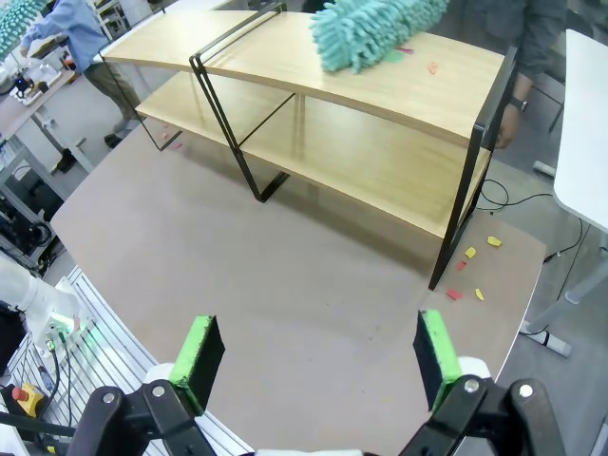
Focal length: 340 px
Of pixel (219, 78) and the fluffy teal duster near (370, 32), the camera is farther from pixel (219, 78).
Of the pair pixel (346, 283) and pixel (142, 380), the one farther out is pixel (142, 380).
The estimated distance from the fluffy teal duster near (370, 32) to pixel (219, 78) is 53.7 cm.
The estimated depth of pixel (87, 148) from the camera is 260.0 cm.
